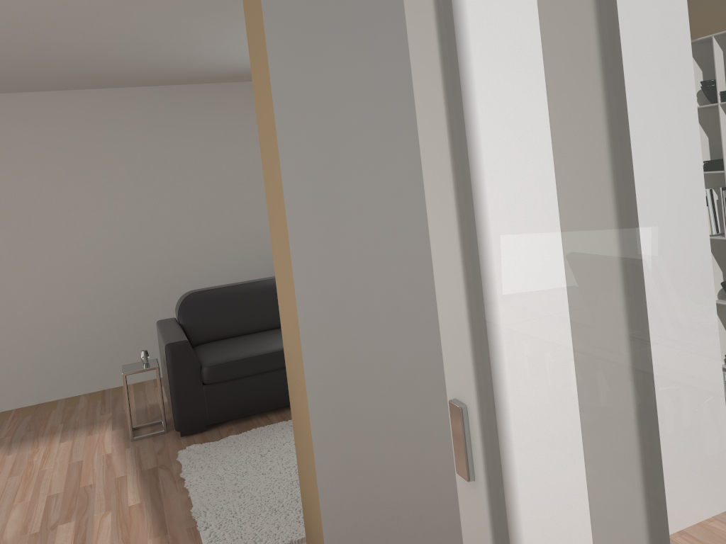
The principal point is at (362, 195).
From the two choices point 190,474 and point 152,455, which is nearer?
point 190,474

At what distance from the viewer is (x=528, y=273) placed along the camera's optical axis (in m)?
1.04

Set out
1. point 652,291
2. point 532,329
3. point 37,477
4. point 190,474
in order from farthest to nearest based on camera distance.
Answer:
point 37,477, point 190,474, point 532,329, point 652,291

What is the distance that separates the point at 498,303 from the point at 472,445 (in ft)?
1.06

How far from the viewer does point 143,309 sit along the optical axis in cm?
559

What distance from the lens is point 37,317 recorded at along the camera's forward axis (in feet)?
17.3

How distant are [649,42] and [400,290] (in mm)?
1473

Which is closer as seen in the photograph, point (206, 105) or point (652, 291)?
point (652, 291)

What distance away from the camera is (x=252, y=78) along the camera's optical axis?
219 centimetres

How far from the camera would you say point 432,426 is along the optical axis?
2.17m

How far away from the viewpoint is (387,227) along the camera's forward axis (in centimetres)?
211

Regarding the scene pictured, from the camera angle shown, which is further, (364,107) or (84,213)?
(84,213)

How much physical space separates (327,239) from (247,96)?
419 centimetres

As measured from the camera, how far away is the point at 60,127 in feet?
17.6

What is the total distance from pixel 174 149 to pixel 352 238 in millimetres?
4053

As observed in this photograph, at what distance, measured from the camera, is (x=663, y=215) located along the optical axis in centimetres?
77

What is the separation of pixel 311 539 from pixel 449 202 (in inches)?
61.4

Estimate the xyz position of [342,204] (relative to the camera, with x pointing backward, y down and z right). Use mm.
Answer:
(-2054, 31, -67)

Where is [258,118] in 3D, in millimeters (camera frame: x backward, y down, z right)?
(-2181, -267, -365)

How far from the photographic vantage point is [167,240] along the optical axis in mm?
5671

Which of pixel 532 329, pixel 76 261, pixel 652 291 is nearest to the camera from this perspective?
pixel 652 291

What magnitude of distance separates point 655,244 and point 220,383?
153 inches

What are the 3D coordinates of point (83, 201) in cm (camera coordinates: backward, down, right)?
(-541, 6, -243)
